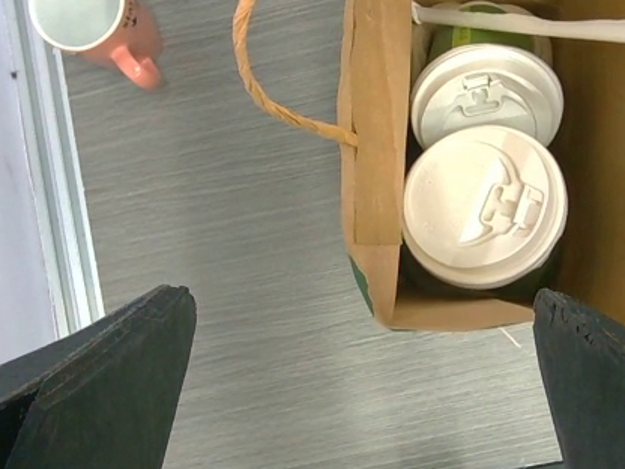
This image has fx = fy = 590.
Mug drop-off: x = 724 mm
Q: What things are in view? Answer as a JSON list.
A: ["pink mug", "brown paper bag", "two lidded cups", "grey wood-look surface", "dark gripper fingers"]
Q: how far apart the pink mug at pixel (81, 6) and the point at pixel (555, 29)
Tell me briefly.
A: Straight line: 33.7 centimetres.
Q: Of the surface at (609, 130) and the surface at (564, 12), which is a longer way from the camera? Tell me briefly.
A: The surface at (564, 12) is further.
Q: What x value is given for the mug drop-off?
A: The mug drop-off x value is 724 mm.
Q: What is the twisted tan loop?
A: A paper bag handle
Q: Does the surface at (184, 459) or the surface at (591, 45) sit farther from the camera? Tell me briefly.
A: The surface at (184, 459) is the more distant one.
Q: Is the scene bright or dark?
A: Fairly bright
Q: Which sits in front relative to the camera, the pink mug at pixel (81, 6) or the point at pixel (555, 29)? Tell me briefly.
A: That would be the point at pixel (555, 29).
